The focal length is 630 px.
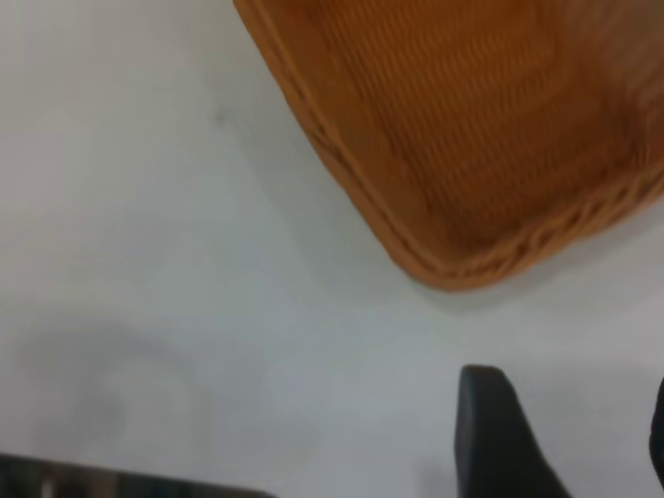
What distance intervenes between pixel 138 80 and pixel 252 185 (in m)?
0.121

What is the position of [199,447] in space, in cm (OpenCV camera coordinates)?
(-7.7, 11.8, 38.6)

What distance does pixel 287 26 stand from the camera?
1.233 ft

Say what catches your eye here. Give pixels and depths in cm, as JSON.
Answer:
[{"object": "basket", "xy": [342, 157], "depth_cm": 32.3}]

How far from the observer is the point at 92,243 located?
43.3cm

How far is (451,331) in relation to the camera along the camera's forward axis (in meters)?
0.375

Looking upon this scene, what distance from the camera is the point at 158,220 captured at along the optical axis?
0.428 metres

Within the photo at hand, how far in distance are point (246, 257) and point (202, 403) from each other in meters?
0.095

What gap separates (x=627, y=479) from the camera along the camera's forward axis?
34.0 centimetres

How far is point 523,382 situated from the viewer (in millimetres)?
361

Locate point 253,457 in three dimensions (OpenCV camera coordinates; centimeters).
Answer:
(-4.3, 12.2, 37.9)

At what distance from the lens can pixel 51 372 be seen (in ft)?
1.366

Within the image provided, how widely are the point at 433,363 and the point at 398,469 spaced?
63 mm

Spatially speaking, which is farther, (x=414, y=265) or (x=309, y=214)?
(x=309, y=214)

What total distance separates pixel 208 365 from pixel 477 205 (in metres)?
0.193

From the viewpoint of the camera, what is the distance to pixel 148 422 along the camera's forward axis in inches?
15.59

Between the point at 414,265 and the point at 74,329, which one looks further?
the point at 74,329

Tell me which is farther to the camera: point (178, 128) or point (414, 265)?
point (178, 128)
